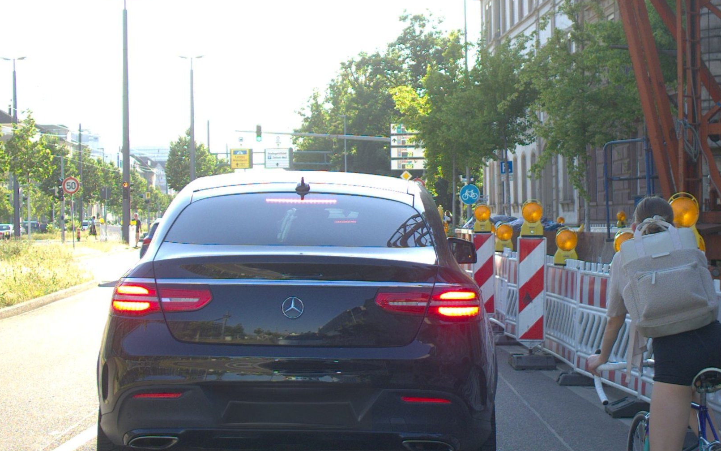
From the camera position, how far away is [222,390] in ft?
22.7

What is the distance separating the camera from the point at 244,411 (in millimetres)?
6885

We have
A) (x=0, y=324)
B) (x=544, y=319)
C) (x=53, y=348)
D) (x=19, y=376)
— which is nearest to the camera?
(x=19, y=376)

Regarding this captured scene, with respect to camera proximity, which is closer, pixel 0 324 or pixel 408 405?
pixel 408 405

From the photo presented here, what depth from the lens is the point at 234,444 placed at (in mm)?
6956

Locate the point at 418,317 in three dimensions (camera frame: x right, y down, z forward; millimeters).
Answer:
(268, 424, 7077)

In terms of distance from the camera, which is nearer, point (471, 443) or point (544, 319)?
point (471, 443)

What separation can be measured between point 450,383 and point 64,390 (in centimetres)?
666

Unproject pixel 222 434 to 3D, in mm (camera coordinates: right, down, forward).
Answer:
(-625, 937, 6941)

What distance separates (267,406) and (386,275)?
0.80 m

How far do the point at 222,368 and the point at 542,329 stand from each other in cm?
875

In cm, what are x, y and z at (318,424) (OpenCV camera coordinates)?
(-19, 90, 701)

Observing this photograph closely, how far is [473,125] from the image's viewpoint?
43.2 metres

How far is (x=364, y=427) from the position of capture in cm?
698

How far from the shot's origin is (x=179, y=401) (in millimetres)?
7015

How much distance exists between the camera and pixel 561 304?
15.6 meters

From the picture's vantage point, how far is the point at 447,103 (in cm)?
5409

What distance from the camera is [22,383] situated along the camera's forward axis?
13.3 m

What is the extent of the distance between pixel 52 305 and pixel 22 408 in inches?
487

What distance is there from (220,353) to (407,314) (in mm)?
874

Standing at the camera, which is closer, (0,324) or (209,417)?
(209,417)

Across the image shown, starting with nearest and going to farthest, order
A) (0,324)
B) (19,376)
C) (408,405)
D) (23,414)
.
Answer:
(408,405) → (23,414) → (19,376) → (0,324)

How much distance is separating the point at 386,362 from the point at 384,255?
1.89 ft
